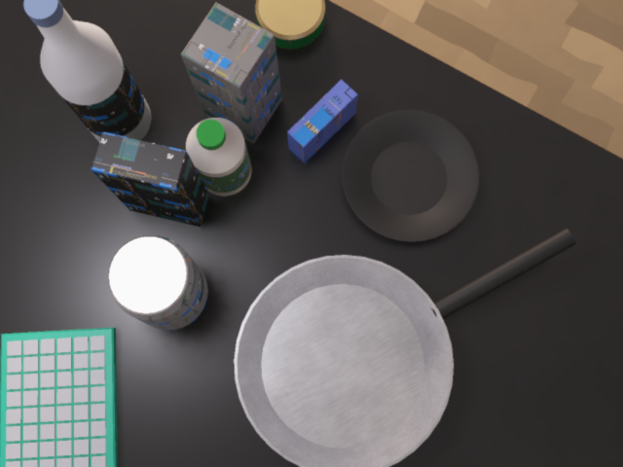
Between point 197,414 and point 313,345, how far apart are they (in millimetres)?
154

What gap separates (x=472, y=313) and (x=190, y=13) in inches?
20.01

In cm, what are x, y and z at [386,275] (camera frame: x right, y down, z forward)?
(8.5, 4.8, 95.6)

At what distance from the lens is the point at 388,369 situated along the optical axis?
96.4 cm

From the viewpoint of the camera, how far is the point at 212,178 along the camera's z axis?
93.6cm

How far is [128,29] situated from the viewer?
41.62 inches

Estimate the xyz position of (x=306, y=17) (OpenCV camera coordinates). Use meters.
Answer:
(-0.006, -0.261, 1.020)

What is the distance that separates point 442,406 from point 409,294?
0.129 meters

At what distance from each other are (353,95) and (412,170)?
0.387ft

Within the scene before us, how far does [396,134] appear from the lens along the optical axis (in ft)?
3.334

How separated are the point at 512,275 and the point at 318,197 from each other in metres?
0.244

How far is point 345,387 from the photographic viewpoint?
0.960m

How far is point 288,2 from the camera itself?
1.024 metres

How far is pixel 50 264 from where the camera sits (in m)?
0.997

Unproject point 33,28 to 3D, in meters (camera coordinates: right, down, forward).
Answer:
(-0.349, -0.257, 1.059)

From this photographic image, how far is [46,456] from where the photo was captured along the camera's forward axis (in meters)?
0.938

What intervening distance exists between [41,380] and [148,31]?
0.444 meters

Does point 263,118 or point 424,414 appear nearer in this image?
point 424,414

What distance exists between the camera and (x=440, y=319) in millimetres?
934
